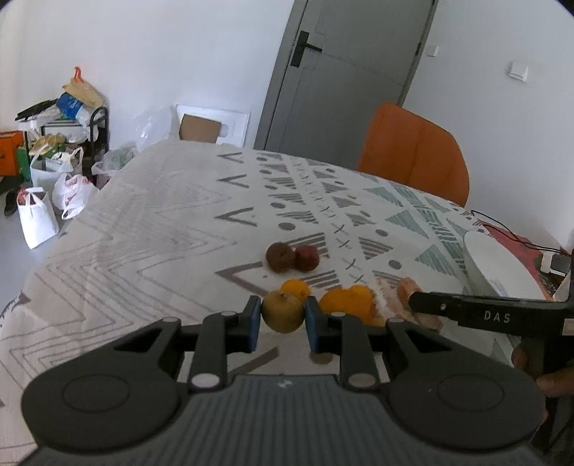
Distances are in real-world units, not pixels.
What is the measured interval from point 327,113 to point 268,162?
1.335 metres

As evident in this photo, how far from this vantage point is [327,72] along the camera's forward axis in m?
1.370

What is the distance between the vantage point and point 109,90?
1200mm

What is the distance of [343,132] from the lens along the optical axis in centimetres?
163.3

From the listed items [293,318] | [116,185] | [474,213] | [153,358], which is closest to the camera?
[153,358]

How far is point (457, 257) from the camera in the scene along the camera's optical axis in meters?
0.351

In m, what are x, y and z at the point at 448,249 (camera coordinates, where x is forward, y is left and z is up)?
(0.360, -0.253, -0.014)

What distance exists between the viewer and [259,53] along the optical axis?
4.138ft

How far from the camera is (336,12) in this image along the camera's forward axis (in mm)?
1122

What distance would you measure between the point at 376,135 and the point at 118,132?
5.111 ft

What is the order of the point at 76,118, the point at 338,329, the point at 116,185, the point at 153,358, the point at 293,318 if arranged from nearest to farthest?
the point at 153,358 → the point at 338,329 → the point at 293,318 → the point at 116,185 → the point at 76,118

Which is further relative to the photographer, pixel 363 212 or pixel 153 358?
pixel 363 212

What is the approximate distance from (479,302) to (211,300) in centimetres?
19.1

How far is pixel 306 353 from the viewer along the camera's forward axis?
0.178 m

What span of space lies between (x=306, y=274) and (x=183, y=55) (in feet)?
5.149

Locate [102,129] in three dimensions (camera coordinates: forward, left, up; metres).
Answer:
(1.275, 1.140, 0.692)

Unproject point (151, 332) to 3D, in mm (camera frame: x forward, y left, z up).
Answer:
(82, 47, -32)

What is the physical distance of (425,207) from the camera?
459 mm

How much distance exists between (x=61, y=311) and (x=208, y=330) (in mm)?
145

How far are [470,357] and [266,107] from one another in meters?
1.648

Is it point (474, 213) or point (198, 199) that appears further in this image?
point (474, 213)

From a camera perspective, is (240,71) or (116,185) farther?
(240,71)

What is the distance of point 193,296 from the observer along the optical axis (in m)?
0.189
